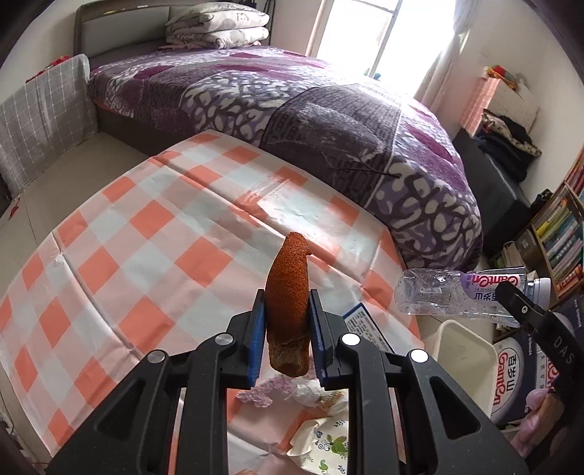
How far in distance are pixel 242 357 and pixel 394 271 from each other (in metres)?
0.336

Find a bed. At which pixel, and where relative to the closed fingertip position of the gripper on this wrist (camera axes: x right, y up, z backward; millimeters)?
(329,120), offset (87, 288, -285)

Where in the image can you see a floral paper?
(325, 442)

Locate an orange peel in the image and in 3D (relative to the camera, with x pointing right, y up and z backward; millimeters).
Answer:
[288, 292], at (0, -24, -103)

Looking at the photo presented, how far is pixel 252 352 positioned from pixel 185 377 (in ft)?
0.085

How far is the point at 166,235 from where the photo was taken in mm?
279

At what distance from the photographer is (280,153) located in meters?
0.449

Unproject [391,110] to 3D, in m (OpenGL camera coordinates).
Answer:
(0.373, 0.475, -0.647)

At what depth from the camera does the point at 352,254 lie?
1.068 feet

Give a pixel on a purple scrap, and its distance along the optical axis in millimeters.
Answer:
(262, 390), 189 millimeters

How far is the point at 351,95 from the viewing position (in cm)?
59.6

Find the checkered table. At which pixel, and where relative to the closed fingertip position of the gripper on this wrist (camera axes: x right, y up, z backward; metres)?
(145, 234), offset (-0.199, 0.046, -0.141)

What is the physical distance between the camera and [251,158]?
41.6 centimetres

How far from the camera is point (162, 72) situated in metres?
0.520

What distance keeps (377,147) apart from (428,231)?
199 millimetres

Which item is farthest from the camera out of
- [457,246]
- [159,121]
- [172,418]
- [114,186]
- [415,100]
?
[415,100]

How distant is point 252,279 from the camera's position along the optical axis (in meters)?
0.273

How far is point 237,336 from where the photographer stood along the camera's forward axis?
81 millimetres

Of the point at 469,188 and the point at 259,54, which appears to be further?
the point at 259,54

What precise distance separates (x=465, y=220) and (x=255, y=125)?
0.497m

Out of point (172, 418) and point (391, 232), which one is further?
point (391, 232)

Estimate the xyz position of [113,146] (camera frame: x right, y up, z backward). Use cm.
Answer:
(-82.5, 45.4, -75.7)
